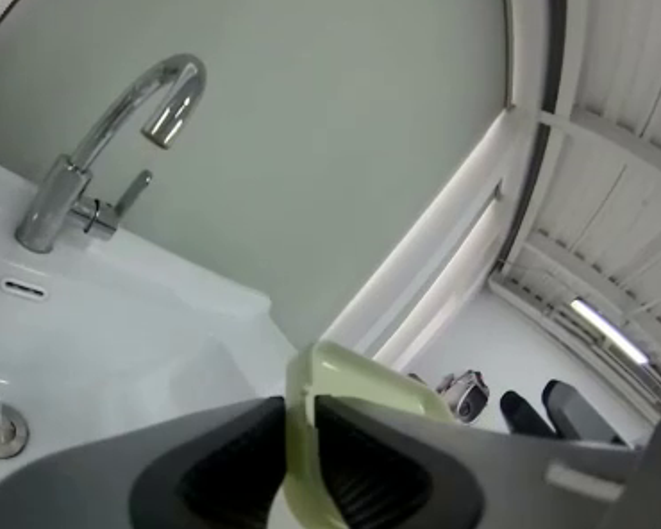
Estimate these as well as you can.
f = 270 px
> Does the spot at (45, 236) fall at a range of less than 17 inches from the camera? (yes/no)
yes
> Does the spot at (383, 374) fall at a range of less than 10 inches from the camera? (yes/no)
yes
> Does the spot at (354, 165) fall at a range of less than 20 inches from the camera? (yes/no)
no
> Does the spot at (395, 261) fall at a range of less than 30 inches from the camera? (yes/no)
no
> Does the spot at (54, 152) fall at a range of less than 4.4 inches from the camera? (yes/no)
no
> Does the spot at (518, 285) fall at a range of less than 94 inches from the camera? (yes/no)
no
